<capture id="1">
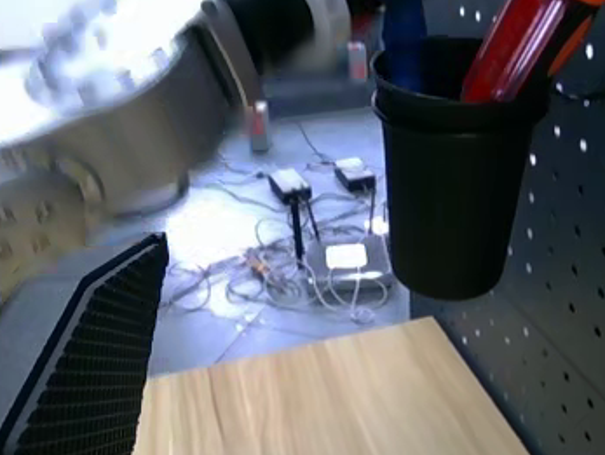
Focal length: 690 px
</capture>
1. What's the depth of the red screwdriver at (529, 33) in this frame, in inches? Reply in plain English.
The depth at the red screwdriver at (529, 33) is 10.0 in.
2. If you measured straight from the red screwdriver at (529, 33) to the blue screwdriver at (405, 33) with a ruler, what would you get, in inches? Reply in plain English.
The 3D distance between the red screwdriver at (529, 33) and the blue screwdriver at (405, 33) comes to 2.0 in.
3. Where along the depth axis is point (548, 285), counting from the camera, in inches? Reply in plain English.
The estimated depth of point (548, 285) from the camera is 15.3 in.
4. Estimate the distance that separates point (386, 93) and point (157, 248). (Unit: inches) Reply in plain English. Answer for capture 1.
The segment joining point (386, 93) and point (157, 248) has a length of 8.0 in.
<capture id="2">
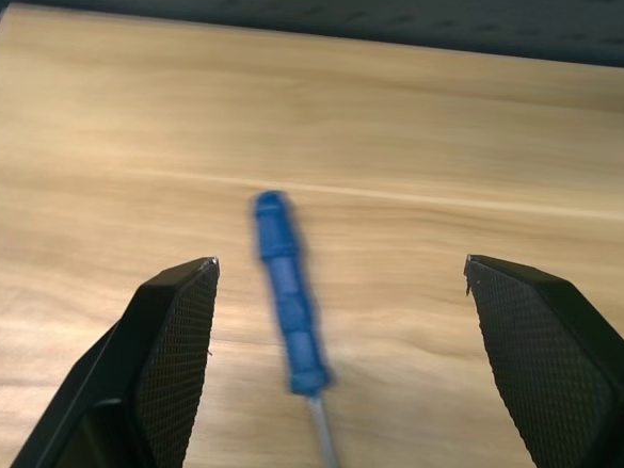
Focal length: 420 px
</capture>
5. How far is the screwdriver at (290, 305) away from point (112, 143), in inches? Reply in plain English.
The screwdriver at (290, 305) and point (112, 143) sit about 5.1 in from each other.
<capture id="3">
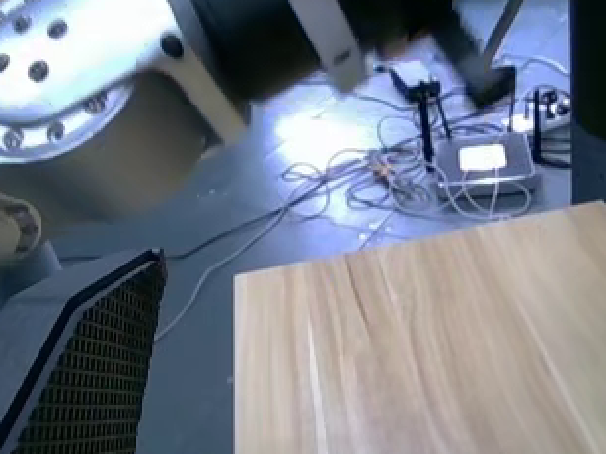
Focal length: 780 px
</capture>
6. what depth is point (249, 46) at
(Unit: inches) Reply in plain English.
From where the picture was taken, point (249, 46) is about 7.6 in away.
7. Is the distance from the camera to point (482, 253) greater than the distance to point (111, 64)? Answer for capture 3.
yes
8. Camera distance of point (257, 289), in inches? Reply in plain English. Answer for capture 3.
From the lens, point (257, 289) is about 22.3 in away.
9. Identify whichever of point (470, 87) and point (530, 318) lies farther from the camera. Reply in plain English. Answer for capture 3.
Ranking point (470, 87) and point (530, 318) by depth, the farther comes out as point (530, 318).
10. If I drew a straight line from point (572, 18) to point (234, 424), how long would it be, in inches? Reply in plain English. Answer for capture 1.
A straight line from point (572, 18) to point (234, 424) would be 14.9 in long.
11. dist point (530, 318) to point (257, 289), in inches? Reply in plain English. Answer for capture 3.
The 3D distance between point (530, 318) and point (257, 289) comes to 7.7 in.
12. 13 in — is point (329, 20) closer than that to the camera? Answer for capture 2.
yes
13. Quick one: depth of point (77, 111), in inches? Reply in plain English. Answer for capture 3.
Point (77, 111) has a depth from the camera of 7.4 in.
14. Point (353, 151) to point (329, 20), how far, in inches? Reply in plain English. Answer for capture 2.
The distance from point (353, 151) to point (329, 20) is 3.1 in.
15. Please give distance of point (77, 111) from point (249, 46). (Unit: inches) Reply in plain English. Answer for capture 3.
Measured in 3D, the distance from point (77, 111) to point (249, 46) is 1.7 in.
